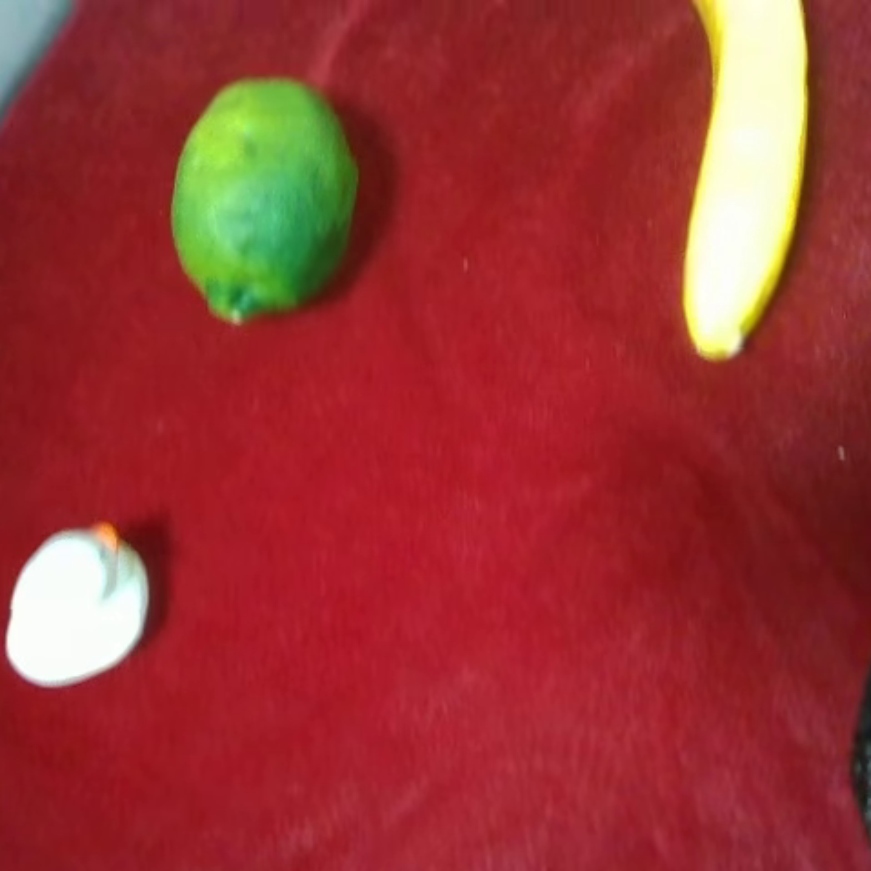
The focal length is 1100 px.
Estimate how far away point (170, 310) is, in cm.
41.7
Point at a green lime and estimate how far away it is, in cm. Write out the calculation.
Pixel: (264, 188)
Endpoints: (245, 319), (282, 79)
Span in pixels = sqrt((282 - 245)**2 + (319 - 79)**2) = 243 px
Actual span ~ 8.3 cm
Distance from the camera = focal length * actual span / span in pixels = 1100 * 8.3 / 243 = 37.6 cm
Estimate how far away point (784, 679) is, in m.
0.349
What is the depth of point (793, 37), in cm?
38.3
